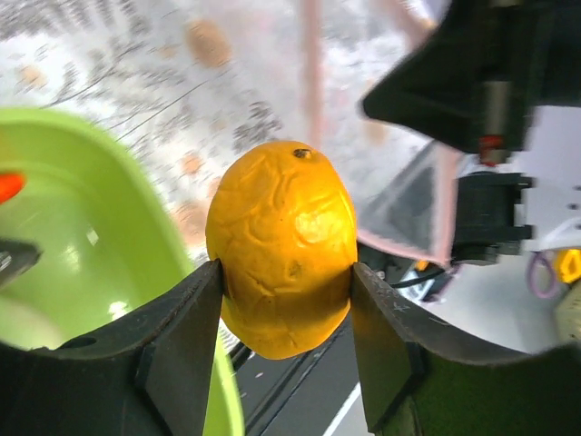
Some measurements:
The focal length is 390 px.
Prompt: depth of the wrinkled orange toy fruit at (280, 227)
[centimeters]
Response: about 12.7cm

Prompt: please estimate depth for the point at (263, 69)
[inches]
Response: about 15.8in

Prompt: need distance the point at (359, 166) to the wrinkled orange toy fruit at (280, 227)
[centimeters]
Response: about 35.2cm

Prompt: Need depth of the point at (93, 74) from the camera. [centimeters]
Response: about 30.9cm

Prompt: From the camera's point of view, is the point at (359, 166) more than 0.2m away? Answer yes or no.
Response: yes

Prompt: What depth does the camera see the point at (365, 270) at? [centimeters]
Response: about 13.3cm

